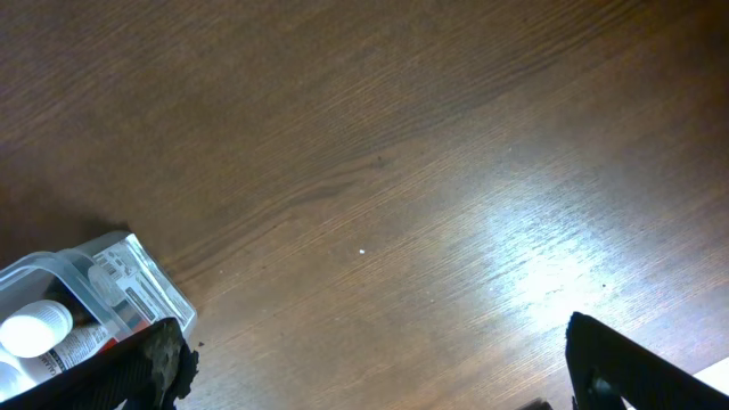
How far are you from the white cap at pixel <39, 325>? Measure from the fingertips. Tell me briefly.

The distance from the fingertips to the white cap at pixel <39, 325> is 9.2 in.

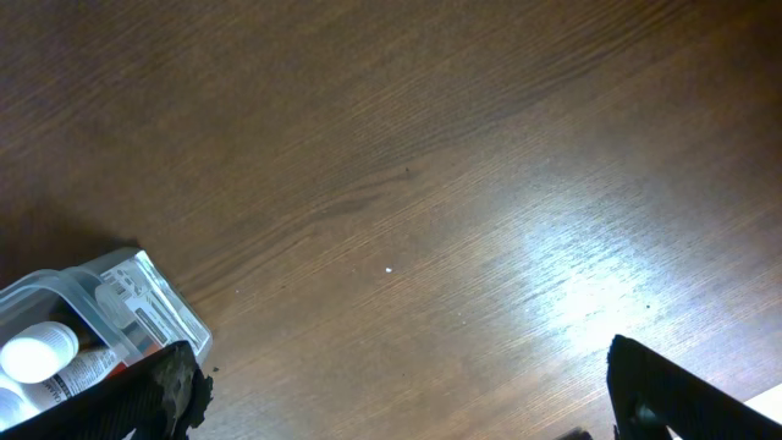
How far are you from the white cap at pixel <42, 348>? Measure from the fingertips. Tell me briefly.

The distance from the fingertips to the white cap at pixel <42, 348> is 9.3 in.

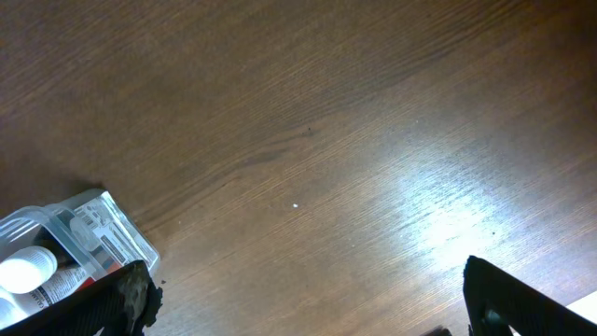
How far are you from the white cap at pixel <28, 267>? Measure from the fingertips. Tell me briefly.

The distance from the fingertips to the white cap at pixel <28, 267> is 9.3 in.

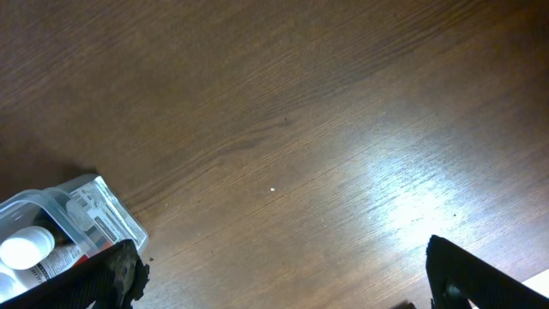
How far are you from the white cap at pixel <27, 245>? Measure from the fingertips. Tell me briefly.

The distance from the fingertips to the white cap at pixel <27, 245> is 9.3 in.

